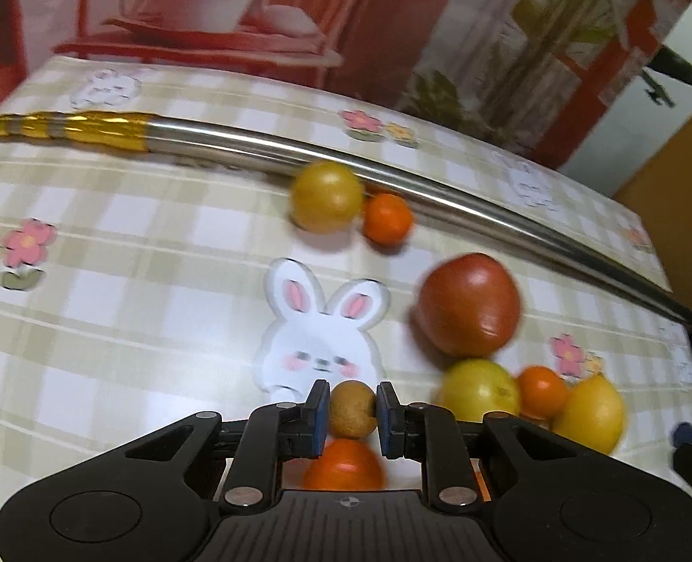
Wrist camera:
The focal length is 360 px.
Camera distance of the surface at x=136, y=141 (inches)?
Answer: 8.7 inches
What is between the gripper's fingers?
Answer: A small round brown fruit
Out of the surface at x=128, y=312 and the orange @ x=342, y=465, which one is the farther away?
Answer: The surface at x=128, y=312
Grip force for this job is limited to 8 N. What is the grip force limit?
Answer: The grip force limit is 8 N.
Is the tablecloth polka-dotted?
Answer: No, it's checked
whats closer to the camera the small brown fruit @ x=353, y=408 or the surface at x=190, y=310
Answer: The small brown fruit @ x=353, y=408
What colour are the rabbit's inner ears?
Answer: Pink
